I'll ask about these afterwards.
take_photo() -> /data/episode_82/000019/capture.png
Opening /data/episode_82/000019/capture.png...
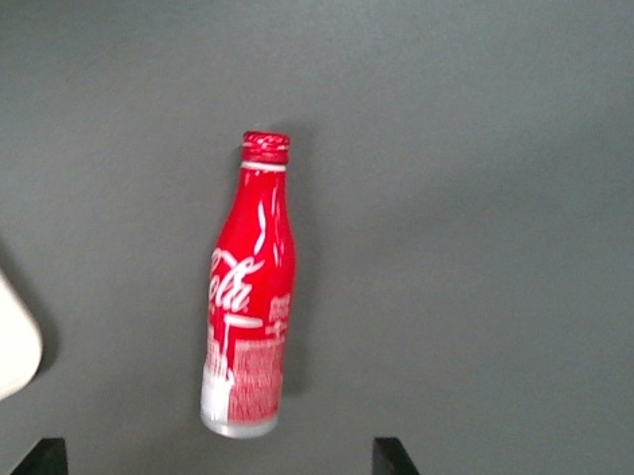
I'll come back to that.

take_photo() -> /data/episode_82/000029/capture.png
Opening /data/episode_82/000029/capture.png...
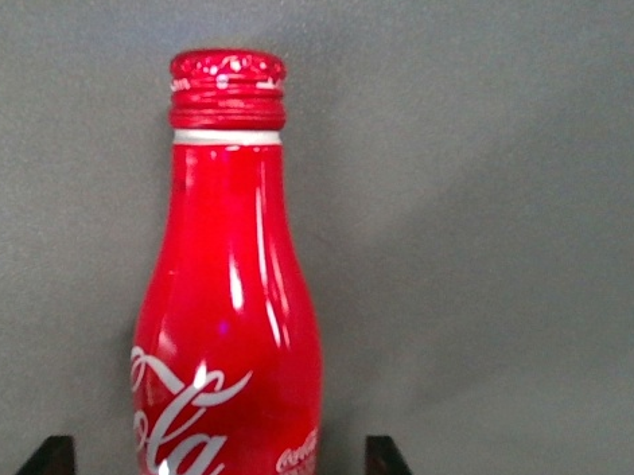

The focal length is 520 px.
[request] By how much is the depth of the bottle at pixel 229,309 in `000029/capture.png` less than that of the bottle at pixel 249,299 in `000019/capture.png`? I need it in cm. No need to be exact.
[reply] 18
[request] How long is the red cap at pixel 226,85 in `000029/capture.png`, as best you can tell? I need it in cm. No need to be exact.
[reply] 3
